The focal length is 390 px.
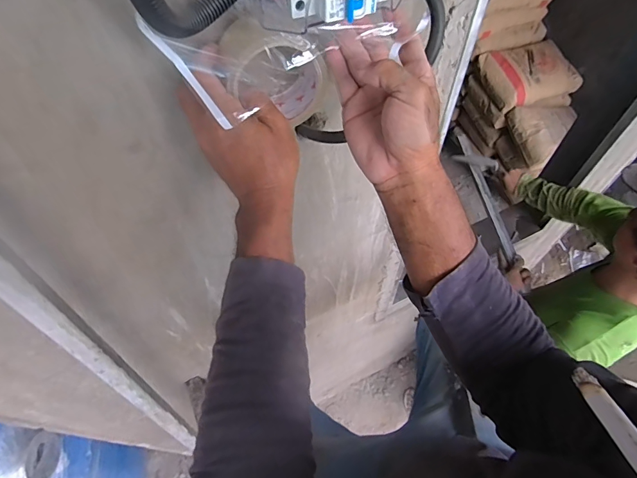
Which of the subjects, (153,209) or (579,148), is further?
(579,148)

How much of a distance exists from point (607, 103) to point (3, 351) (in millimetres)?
1462

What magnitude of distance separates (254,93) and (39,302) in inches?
10.97

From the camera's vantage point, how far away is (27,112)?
1.158 ft

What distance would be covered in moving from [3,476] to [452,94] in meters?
1.290

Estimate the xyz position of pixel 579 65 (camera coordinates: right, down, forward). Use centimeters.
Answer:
(155.8, -103.2, 219.5)

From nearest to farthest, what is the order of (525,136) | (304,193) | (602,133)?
1. (304,193)
2. (602,133)
3. (525,136)

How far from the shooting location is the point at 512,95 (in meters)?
2.083

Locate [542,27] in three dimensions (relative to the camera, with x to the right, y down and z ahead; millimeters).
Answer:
(1329, -1252, 2197)

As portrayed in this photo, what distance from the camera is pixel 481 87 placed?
2185 millimetres

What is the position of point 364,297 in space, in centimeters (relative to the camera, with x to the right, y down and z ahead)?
(13.2, 16.4, 109.4)

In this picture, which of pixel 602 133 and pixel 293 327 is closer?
pixel 293 327

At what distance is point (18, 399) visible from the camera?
70.5cm

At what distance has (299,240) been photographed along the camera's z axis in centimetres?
70.3

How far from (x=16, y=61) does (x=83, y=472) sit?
4.270 feet

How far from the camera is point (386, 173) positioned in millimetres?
329

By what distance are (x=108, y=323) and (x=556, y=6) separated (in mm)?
2671

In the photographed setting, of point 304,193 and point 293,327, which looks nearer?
point 293,327

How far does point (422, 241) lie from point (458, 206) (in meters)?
0.044

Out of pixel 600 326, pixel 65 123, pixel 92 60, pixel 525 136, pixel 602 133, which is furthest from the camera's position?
pixel 525 136

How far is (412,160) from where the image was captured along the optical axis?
0.314m

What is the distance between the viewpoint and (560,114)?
2.139 m

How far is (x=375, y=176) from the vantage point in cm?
33.8
